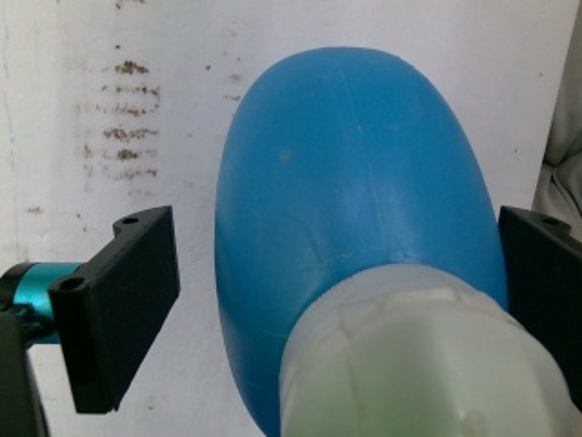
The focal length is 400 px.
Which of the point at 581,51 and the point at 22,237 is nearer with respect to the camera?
the point at 22,237

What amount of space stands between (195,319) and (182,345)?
0.02 meters

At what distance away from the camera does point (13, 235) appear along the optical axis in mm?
222

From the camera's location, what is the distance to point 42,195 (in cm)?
21.8

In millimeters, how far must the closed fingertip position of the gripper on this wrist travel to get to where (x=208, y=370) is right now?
172

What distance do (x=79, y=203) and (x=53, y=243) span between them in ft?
0.09

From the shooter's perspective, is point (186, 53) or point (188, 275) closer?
point (186, 53)

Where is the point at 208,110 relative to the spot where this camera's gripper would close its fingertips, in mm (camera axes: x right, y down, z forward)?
(-56, -66, 101)

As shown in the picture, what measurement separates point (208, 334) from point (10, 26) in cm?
19.5

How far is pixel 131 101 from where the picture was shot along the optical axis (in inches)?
8.31

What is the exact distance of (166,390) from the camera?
0.817 feet

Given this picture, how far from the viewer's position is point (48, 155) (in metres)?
0.21

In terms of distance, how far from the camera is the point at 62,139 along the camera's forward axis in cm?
21.3

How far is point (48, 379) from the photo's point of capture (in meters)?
0.24

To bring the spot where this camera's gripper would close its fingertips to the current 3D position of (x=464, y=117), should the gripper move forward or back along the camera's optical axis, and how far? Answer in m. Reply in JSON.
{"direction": "forward", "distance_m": 0.111}

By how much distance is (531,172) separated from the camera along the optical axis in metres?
0.23

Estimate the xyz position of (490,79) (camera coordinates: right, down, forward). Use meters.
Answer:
(0.113, -0.079, 0.221)

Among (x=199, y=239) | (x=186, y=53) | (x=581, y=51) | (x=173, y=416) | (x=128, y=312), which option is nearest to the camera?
(x=128, y=312)

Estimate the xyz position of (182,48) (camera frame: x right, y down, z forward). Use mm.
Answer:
(-57, -89, 207)

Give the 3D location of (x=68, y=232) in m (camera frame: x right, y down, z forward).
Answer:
(-0.125, 0.008, 0.224)

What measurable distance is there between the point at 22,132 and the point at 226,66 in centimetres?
11.4

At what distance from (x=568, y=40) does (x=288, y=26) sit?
0.16 m

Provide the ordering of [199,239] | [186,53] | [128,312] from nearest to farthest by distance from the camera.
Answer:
[128,312] < [186,53] < [199,239]

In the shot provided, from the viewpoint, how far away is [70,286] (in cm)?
7.2

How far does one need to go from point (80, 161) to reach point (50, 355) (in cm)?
12.0

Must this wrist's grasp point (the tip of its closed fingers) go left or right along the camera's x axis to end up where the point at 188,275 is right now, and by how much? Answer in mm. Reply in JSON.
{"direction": "left", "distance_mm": 72}

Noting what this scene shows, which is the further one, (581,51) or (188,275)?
(581,51)
